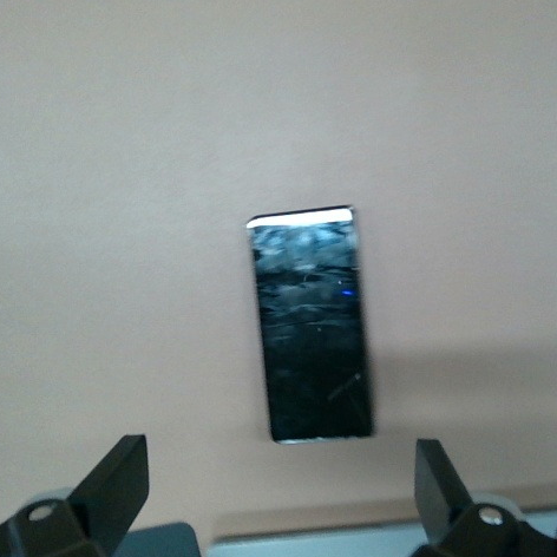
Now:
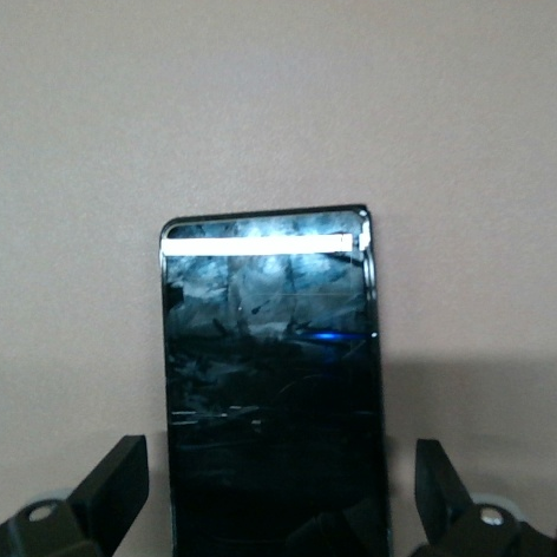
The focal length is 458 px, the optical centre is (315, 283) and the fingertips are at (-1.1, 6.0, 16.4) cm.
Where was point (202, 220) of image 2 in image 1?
[266, 217]
